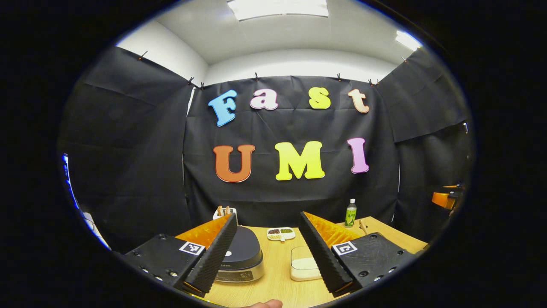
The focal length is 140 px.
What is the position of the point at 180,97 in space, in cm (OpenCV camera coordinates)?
(-81.2, -56.3, 88.7)

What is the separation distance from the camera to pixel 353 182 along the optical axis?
2.940 feet

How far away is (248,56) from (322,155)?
2240mm

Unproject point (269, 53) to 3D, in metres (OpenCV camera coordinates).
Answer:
(-0.054, -1.914, 1.681)

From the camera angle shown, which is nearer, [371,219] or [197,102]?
[371,219]

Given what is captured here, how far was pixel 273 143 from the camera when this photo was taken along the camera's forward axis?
3.297 feet

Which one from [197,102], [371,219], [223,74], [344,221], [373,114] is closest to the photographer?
[371,219]

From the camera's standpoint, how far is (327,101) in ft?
3.37

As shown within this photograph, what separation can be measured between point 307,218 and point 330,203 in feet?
2.98

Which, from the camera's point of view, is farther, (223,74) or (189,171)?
(223,74)

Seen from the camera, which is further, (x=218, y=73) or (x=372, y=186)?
(x=218, y=73)

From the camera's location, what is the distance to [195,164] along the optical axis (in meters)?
0.95

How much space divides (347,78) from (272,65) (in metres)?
1.11

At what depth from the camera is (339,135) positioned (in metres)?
0.97

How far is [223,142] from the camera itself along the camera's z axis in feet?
3.32

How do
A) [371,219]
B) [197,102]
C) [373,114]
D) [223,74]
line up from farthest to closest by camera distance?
[223,74], [197,102], [373,114], [371,219]

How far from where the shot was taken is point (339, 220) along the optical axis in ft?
2.81

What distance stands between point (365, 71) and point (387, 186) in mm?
1897

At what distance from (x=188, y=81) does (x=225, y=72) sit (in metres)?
1.07

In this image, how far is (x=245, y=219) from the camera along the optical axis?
884 millimetres

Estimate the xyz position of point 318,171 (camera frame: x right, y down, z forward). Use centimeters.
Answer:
(32.5, 13.7, 94.0)

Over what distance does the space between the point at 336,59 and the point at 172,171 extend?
8.719 ft

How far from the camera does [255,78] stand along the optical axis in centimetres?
110.1
